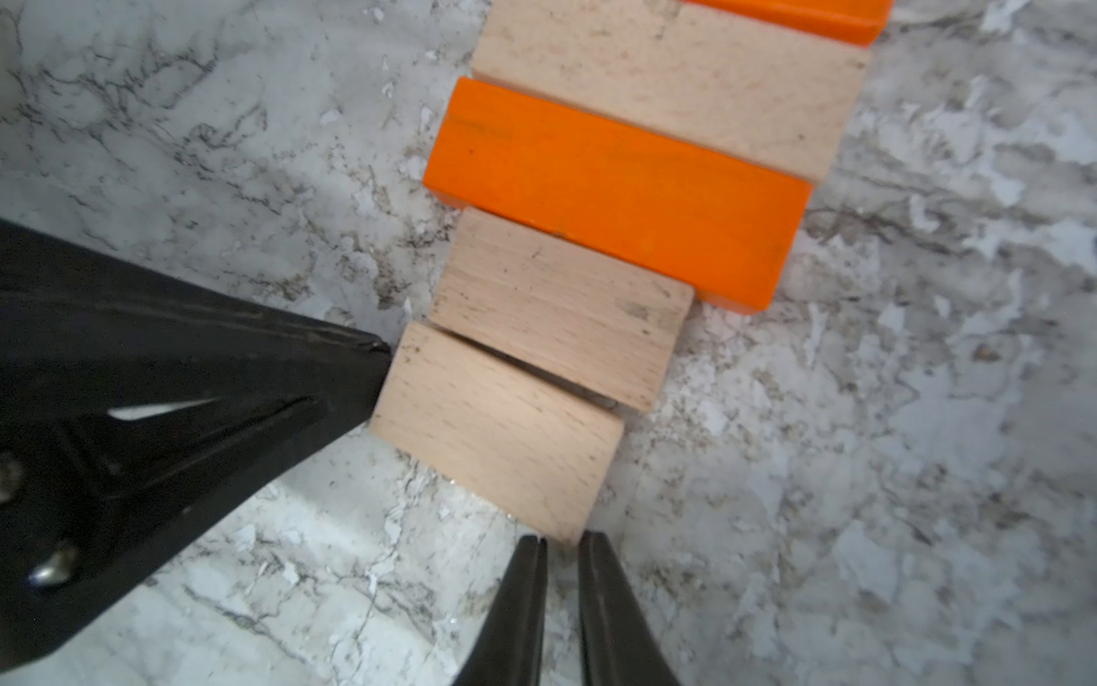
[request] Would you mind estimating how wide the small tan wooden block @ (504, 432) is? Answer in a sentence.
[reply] To fit around the small tan wooden block @ (504, 432), the fingers should spread 30 mm.
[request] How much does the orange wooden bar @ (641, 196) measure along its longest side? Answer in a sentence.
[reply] Based on the photo, the length of the orange wooden bar @ (641, 196) is estimated at 87 mm.
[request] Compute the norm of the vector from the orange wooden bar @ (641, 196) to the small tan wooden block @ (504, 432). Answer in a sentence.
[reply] distance from the orange wooden bar @ (641, 196) to the small tan wooden block @ (504, 432) is roughly 61 mm
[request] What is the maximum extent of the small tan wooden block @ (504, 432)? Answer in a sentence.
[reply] At its longest, the small tan wooden block @ (504, 432) measures roughly 58 mm.
